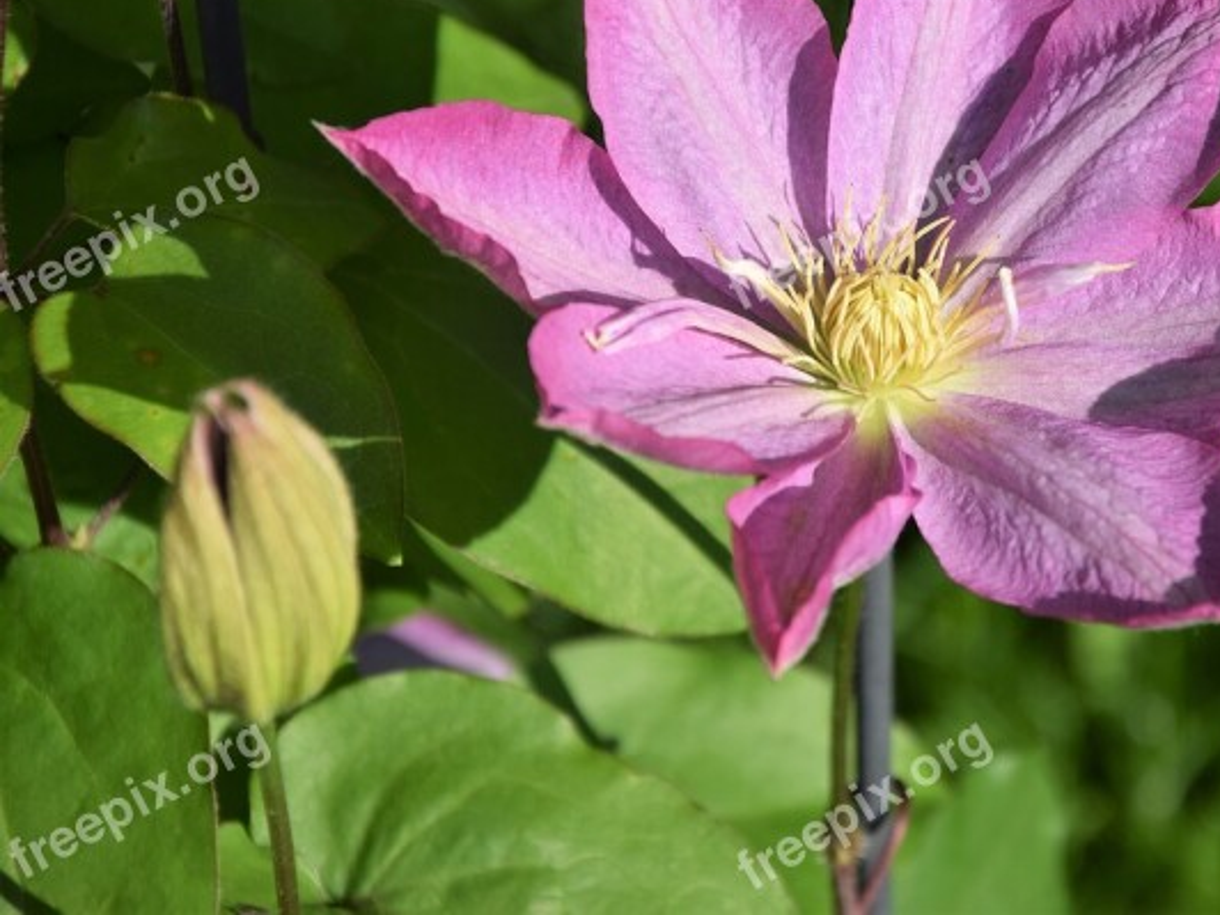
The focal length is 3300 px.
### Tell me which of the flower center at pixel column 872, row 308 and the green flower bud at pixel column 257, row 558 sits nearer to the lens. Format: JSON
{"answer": "green flower bud"}

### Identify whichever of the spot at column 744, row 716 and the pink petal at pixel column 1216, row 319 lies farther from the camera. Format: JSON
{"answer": "spot at column 744, row 716"}

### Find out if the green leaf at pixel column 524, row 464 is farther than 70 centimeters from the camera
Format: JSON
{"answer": false}

